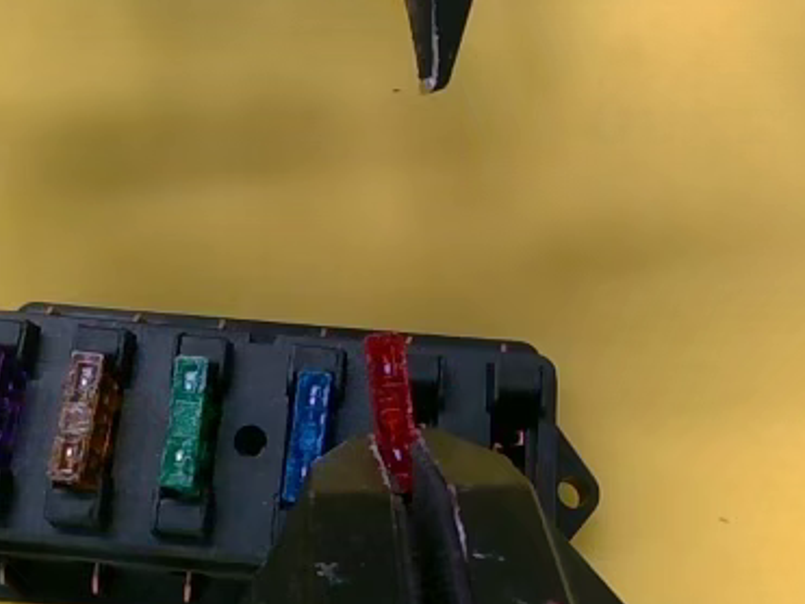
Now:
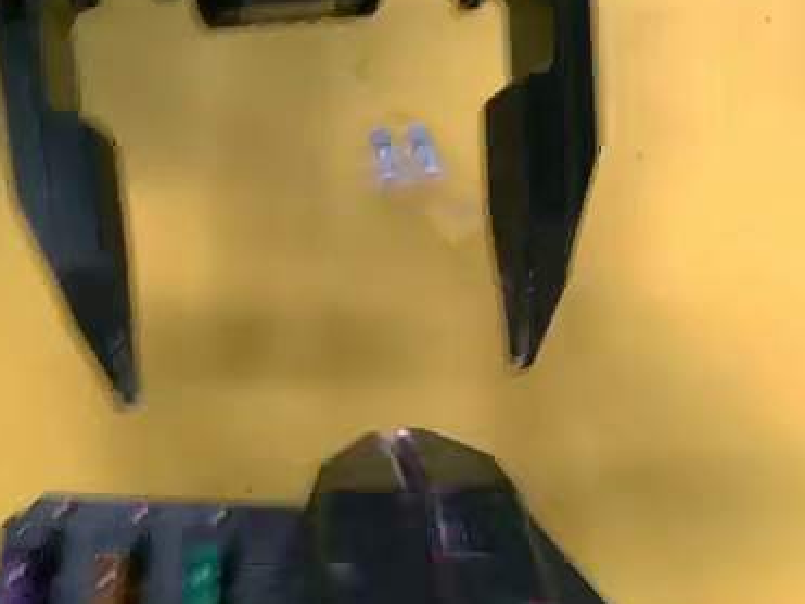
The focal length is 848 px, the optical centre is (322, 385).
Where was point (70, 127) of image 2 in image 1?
out of view
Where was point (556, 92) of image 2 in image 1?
out of view
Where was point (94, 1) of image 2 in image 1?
out of view
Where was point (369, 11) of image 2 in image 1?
out of view
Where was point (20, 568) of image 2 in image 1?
moved
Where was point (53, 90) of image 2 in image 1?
out of view
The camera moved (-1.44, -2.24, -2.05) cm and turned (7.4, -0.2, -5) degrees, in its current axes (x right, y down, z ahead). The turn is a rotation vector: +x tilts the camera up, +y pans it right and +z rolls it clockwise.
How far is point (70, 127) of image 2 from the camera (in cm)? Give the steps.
Match in image 1: out of view, so can't triangulate
Depth by eye ≈ 13.7 cm
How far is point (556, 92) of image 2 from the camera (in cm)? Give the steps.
Match in image 1: out of view, so can't triangulate
Depth by eye ≈ 14.4 cm
